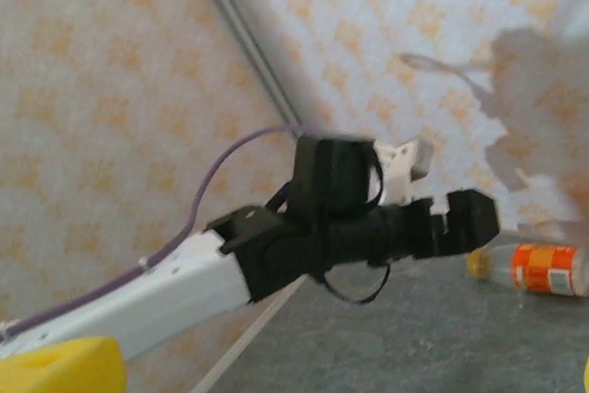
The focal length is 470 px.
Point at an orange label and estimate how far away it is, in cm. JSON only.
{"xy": [540, 267], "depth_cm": 56.4}
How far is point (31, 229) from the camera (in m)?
0.629
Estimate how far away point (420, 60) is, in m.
0.620
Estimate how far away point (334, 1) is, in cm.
65.0
